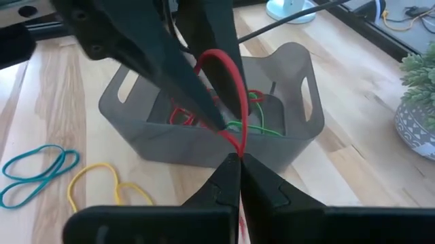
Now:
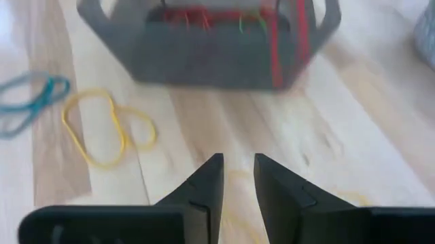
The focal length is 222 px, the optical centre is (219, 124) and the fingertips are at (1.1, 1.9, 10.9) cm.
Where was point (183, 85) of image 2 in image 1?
[183, 162]
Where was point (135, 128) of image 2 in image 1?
[134, 200]
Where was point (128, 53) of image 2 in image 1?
[136, 139]
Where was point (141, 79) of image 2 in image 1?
[146, 156]
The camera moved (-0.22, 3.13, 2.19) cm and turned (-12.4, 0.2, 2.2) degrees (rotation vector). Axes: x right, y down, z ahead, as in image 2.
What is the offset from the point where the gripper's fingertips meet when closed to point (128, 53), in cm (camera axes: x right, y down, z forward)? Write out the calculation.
Match in image 1: (136, 139)
Lens distortion: small
Without the rotation = (136, 139) rotated by (12.4, -0.2, -2.2) degrees = (134, 94)
Parallax in y = 94 - 53 = 41 px
Pixels from centre = 94 - 124 = -30 px
Depth = (focal length * move down - pixels from centre * move ahead) / parallax = (222 * 3.13 - (-30) * 2.19) / 41 = (694.86 - (-65.7)) / 41 = 760.56 / 41 = 18.6 cm
Right of the camera = (x - centre x) * depth / focal length = (128 - 219) * 18.6 / 222 = -7.6 cm
Down from the camera = (y - centre y) * depth / focal length = (53 - 124) * 18.6 / 222 = -5.9 cm
Offset = (right, down, depth) - fingertips = (-7.6, -5.9, 18.6) - (1.1, 1.9, 10.9) = (-8.7, -7.8, 7.7) cm
Between the fingers? no
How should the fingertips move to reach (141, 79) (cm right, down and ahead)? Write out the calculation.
Match in image 1: (146, 156)
Lens distortion: small
Without the rotation = (146, 156) rotated by (12.4, -0.2, -2.2) degrees = (146, 110)
Parallax in y = 110 - 79 = 31 px
Pixels from centre = 110 - 124 = -14 px
Depth = (focal length * move down - pixels from centre * move ahead) / parallax = (222 * 3.13 - (-14) * 2.19) / 31 = (694.86 - (-30.66)) / 31 = 725.52 / 31 = 23.4 cm
Right of the camera = (x - centre x) * depth / focal length = (141 - 219) * 23.4 / 222 = -8.2 cm
Down from the camera = (y - centre y) * depth / focal length = (79 - 124) * 23.4 / 222 = -4.7 cm
Offset = (right, down, depth) - fingertips = (-8.2, -4.7, 23.4) - (1.1, 1.9, 10.9) = (-9.3, -6.6, 12.5) cm
Between the fingers? no
